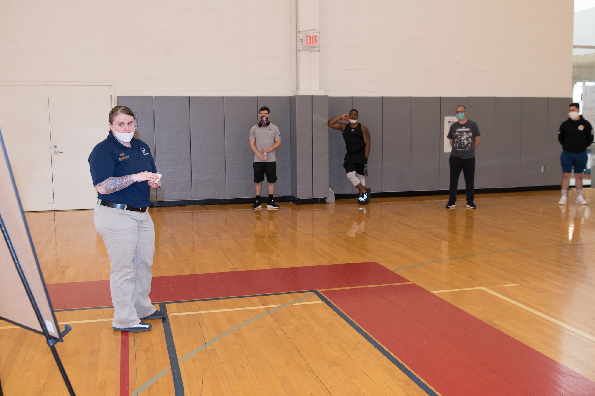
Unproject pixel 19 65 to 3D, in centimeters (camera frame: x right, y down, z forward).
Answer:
(-527, -250, 942)

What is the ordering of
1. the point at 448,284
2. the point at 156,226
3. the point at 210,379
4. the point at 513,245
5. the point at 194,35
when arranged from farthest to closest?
the point at 194,35 → the point at 156,226 → the point at 513,245 → the point at 448,284 → the point at 210,379

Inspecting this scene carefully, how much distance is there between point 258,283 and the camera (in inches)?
201

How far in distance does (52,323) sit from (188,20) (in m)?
9.35

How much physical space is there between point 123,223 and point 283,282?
1981 mm

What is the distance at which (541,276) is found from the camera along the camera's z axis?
5246mm

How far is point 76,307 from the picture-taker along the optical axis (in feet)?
14.5

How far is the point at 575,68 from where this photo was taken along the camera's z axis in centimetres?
1276

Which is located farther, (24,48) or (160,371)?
(24,48)

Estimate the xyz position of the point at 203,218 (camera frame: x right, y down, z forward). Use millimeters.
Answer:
(-1697, 373, 8969)

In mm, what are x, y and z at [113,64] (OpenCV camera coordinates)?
(-3639, -2637, 9859)

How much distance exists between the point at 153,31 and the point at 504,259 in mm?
7836

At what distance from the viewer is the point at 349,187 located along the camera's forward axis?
11.3 meters

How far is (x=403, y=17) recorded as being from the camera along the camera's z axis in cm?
1127

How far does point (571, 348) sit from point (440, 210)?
6.10 meters

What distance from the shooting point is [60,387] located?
3006 mm

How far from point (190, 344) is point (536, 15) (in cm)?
1201

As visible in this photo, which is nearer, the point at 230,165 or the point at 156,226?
the point at 156,226

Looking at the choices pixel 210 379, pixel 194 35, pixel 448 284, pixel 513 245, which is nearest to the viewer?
pixel 210 379

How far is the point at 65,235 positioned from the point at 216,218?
2.48 meters

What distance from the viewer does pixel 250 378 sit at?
122 inches

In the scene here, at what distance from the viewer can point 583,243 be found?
6.65m

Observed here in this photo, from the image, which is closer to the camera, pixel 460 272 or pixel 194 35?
pixel 460 272
